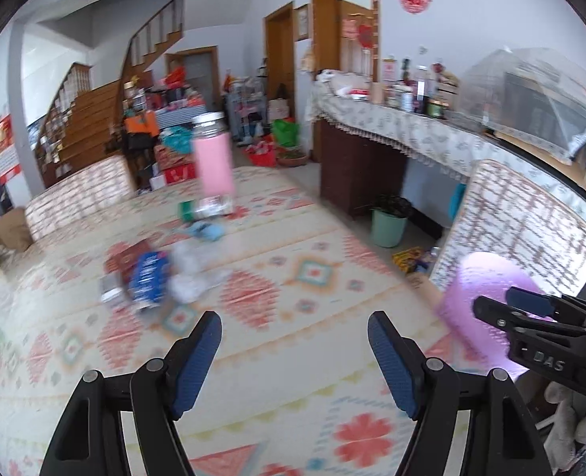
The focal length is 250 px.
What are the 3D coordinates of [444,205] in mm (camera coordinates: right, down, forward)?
(1038, -237, 1436)

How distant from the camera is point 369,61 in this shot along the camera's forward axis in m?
2.287

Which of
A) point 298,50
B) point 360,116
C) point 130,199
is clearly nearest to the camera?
point 130,199

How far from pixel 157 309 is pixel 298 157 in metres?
2.724

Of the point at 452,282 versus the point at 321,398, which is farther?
the point at 452,282

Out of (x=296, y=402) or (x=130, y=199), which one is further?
(x=130, y=199)

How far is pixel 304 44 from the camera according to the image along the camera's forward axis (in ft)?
6.955

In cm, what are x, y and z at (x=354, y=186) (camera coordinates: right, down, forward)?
(39.7, -33.3, 152.5)

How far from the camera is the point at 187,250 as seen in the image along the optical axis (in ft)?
1.046

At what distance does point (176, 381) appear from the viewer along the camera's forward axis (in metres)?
0.063

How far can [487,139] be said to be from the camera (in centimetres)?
64.1

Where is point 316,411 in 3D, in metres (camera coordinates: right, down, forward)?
(0.021, 0.156, 0.180)

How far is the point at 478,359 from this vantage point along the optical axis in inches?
7.72

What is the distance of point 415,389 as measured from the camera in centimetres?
6.0

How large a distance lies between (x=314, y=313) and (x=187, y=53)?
5063 millimetres

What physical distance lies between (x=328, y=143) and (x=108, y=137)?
300.2 centimetres

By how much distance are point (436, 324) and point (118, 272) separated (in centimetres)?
42.7

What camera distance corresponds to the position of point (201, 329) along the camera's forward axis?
0.093 m

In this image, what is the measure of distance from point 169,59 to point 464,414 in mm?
4835

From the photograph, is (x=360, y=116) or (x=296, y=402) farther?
(x=360, y=116)

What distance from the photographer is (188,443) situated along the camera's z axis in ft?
0.486

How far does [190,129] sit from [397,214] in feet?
7.511

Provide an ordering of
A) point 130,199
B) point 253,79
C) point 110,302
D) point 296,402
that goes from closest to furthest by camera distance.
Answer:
point 296,402
point 110,302
point 130,199
point 253,79
